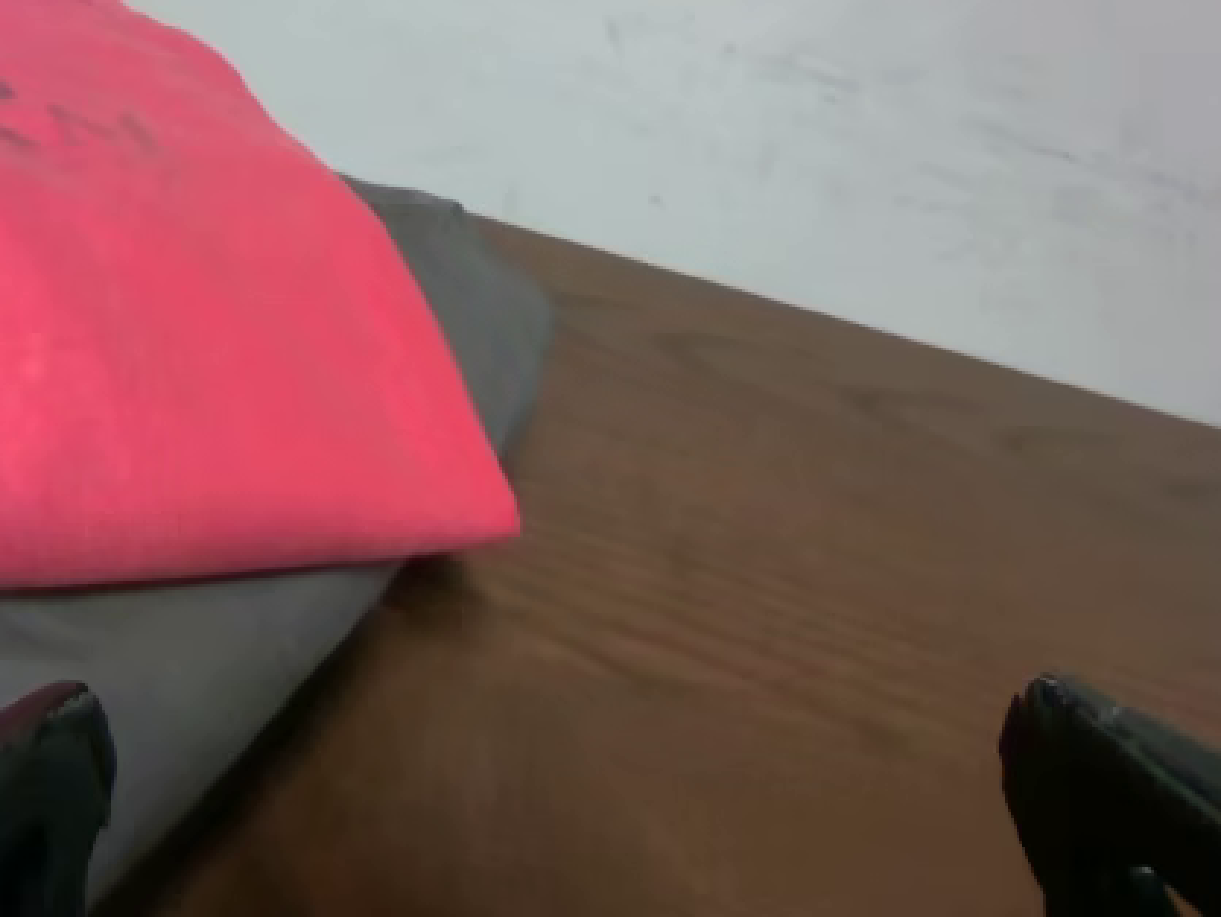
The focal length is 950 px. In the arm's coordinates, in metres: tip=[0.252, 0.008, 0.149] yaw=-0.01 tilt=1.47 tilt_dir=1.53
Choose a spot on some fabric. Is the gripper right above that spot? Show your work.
Fabric: at (65, 308)
Spot straight below the gripper: below the picture
Offset right in the picture: about -0.097 m
Offset up in the picture: about 0.115 m
Picture right, in the arm's axes = (cos(yaw), sin(yaw)) = (cos(-0.01), sin(-0.01)) = (1.000, -0.010)
Picture up, in the arm's axes = (-sin(yaw), cos(yaw)) = (0.010, 1.000)
Move = offset right * picture right + offset up * picture up = -0.097 * (1.000, -0.010) + 0.115 * (0.010, 1.000) = (-0.096, 0.116) m
New position = tip + move = (0.252, 0.008) + (-0.096, 0.116) = (0.156, 0.124) m
Distance to move = sqrt((-0.096)^2 + 0.116^2) = 0.151 m
Lined up (within 0.02 m)? 0.151 >= 0.02, so no
